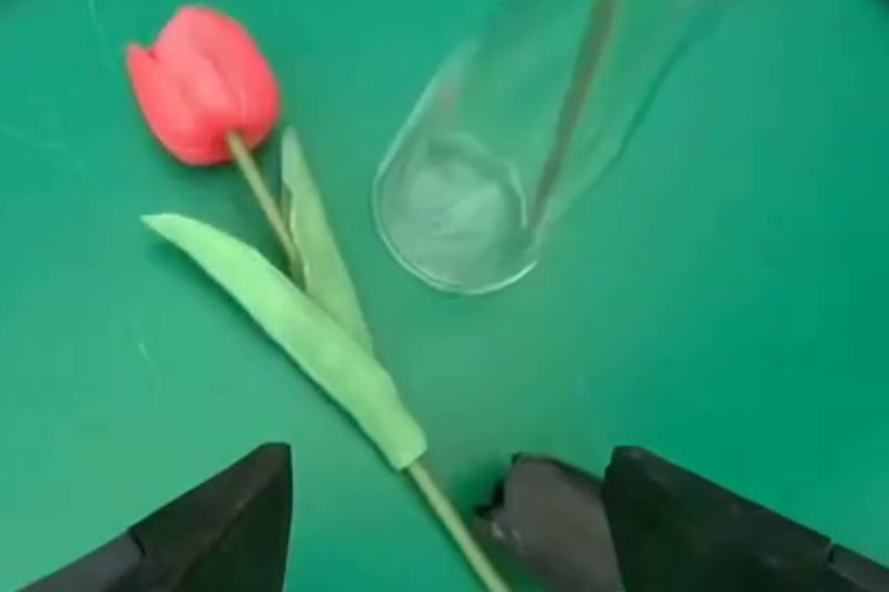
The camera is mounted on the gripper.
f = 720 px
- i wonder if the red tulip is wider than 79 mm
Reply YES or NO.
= NO
